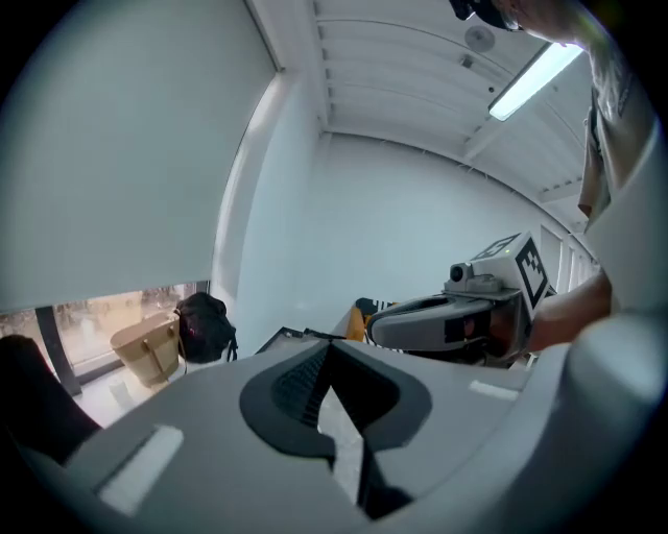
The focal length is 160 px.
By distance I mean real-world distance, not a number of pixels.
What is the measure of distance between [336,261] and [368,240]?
0.430 meters

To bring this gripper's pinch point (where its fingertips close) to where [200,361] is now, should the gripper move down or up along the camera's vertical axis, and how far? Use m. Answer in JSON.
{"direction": "down", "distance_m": 0.404}

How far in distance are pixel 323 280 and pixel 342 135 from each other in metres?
1.817

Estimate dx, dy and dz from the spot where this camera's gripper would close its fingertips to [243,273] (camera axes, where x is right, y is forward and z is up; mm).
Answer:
(-549, 764, -1)

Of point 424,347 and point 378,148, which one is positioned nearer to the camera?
point 424,347

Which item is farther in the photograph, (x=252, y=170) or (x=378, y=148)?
(x=378, y=148)

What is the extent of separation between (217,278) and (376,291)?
4.965ft

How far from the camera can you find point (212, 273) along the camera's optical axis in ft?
2.728

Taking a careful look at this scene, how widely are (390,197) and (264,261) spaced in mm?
1483

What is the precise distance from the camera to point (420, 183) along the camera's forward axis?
5.288 ft

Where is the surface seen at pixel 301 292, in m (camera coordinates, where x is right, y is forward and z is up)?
(-0.380, 1.805, -0.325)

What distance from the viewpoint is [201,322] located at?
0.560m

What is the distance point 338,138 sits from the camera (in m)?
1.648

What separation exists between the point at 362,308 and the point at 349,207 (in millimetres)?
1129

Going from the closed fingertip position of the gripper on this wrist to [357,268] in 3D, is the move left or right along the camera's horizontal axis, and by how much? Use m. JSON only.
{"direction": "right", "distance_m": 0.258}

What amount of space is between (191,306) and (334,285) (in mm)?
1371

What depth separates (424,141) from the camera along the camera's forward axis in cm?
144.4

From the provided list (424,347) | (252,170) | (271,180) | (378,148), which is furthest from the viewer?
(378,148)

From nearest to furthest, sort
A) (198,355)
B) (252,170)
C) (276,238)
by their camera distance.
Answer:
(198,355) → (252,170) → (276,238)

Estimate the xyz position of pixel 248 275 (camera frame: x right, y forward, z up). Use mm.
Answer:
(-541, 936, -71)

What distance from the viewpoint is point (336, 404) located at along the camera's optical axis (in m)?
0.896

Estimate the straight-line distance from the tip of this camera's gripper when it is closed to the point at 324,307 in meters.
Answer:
1.748

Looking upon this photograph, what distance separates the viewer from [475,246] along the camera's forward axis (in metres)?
1.602

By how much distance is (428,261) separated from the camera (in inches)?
65.86

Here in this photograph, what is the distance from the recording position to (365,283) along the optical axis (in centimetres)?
174.5

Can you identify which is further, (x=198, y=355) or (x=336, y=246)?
(x=336, y=246)

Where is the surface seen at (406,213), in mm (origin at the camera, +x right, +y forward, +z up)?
(830, 1657, 589)
